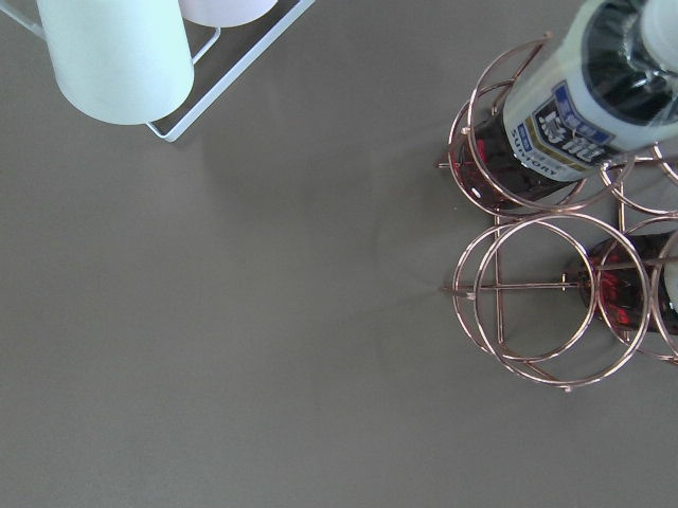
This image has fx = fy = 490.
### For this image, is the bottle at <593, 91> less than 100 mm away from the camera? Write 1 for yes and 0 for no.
0

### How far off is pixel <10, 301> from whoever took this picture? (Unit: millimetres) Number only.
377

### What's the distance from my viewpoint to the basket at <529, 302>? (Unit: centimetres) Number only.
35.9

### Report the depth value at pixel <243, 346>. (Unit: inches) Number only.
14.5

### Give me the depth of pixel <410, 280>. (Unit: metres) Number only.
0.362

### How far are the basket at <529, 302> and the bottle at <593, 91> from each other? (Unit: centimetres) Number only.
20.5

